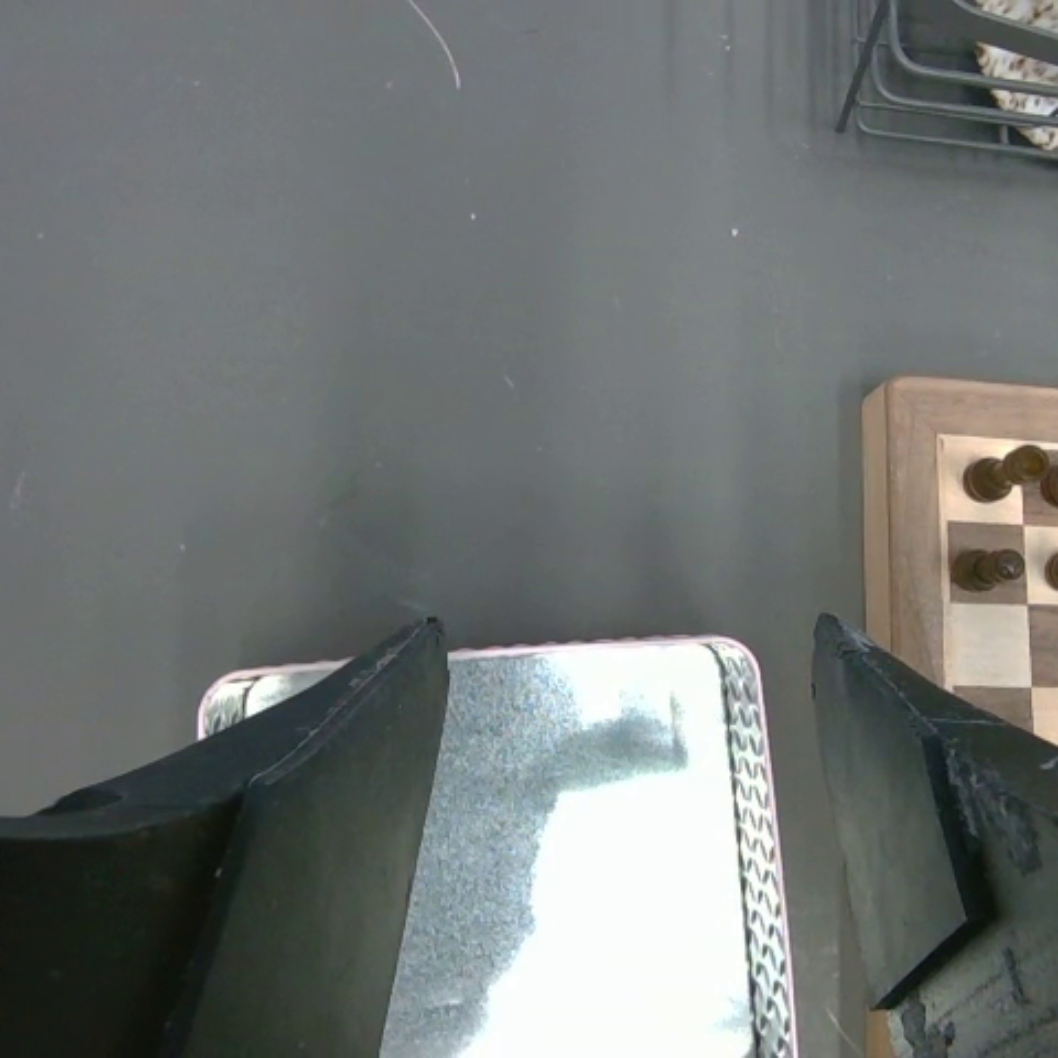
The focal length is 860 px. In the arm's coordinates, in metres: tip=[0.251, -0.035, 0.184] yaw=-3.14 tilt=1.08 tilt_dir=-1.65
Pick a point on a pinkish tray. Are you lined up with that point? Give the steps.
Pinkish tray: pixel (587, 882)
Going straight down, the gripper lands at: (562, 675)
Gap right in the picture ≈ 0.010 m
Gap up in the picture ≈ -0.072 m
Picture right, in the arm's axes = (cos(yaw), sin(yaw)) = (cos(-3.14), sin(-3.14)) = (-1.000, -0.002)
Picture up, in the arm's axes = (-sin(yaw), cos(yaw)) = (0.002, -1.000)
Move = gap right · picture right + gap up · picture up = 0.010 · (-1.000, -0.002) + (-0.072) · (0.002, -1.000) = (-0.010, 0.072) m
Goal = tip + move = (0.251, -0.035) + (-0.010, 0.072) = (0.241, 0.037) m
Length of the move = √((-0.010)² + 0.072²) = 0.073 m
Lined up (within 0.02 m)? 0.073 ≥ 0.02, so no
